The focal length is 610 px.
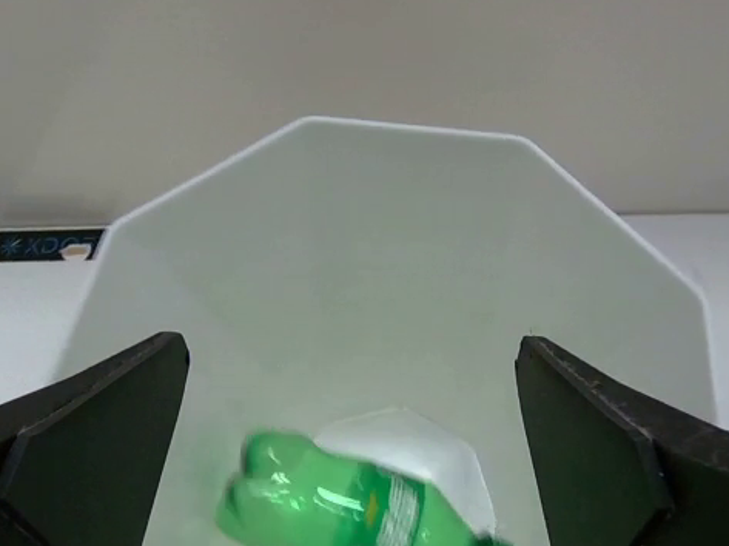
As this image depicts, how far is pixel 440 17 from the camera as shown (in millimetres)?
386

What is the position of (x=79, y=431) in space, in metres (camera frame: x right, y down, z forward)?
(-0.047, 0.026, 0.098)

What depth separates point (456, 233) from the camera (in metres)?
0.289

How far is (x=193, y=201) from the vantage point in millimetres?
237

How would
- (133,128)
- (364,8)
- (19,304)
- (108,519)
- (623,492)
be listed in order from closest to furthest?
(623,492) < (108,519) < (364,8) < (133,128) < (19,304)

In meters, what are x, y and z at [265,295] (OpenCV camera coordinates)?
(-0.051, 0.012, 0.312)

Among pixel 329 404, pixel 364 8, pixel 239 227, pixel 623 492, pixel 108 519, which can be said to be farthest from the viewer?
pixel 329 404

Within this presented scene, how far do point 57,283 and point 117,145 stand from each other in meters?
0.143

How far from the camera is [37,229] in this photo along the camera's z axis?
56.8cm

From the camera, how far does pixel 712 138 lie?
1.551 feet

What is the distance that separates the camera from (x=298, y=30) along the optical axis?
0.394 meters

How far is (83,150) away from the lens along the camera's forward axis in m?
0.487

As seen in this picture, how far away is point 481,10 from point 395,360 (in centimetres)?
22.8

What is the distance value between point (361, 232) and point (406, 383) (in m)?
0.159

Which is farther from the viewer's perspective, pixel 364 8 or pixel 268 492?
pixel 364 8

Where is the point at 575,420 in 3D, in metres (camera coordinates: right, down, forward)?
(0.038, 0.026, 0.107)

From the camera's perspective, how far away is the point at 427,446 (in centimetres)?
43.6

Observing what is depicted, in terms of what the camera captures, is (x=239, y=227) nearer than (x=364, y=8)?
Yes

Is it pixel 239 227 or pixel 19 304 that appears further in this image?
pixel 19 304

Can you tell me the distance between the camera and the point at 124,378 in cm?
11.6

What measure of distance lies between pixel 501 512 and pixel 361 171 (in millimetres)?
275

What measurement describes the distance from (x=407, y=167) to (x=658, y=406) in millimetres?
176

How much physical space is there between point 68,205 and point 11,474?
521 mm
